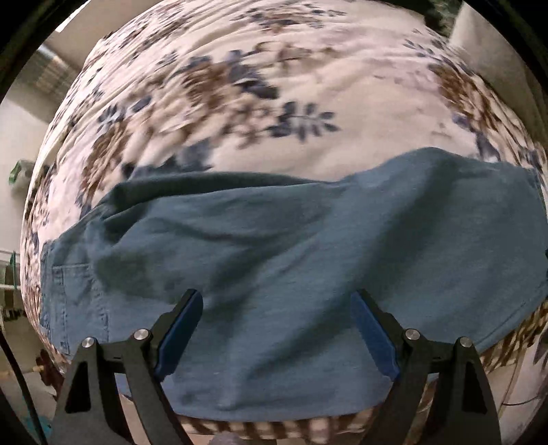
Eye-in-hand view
Is the surface at (137,97) farther from the camera than the floral bedspread at (240,86), or is it the other way around?
Answer: surface at (137,97)
Which is more close to camera, the surface at (387,274) or the surface at (113,174)?
Answer: surface at (387,274)
Compared with the surface at (220,407), is the surface at (160,168) farther from the camera? Return a boolean.
Answer: true
How far is the surface at (104,158) from me, looking through this camera, in centimetres? Number only.
Answer: 24.6
